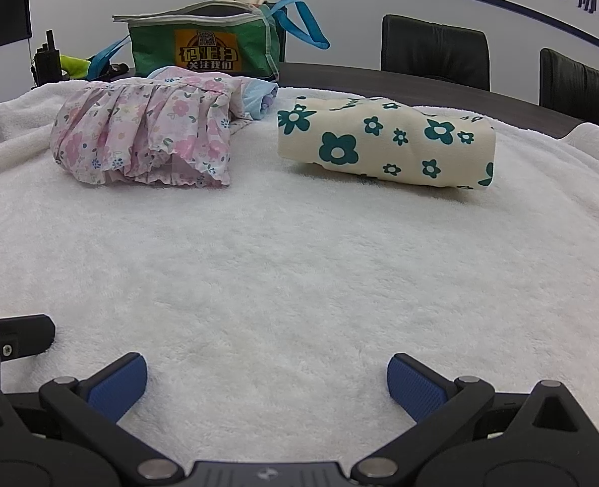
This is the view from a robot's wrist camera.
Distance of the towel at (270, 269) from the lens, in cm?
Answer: 20.5
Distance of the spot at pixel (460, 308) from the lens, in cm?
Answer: 18.7
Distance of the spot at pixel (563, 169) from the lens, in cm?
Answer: 38.2
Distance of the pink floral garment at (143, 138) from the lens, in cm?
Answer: 27.0
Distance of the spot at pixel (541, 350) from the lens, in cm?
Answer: 16.2
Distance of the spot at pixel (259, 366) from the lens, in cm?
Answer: 15.2
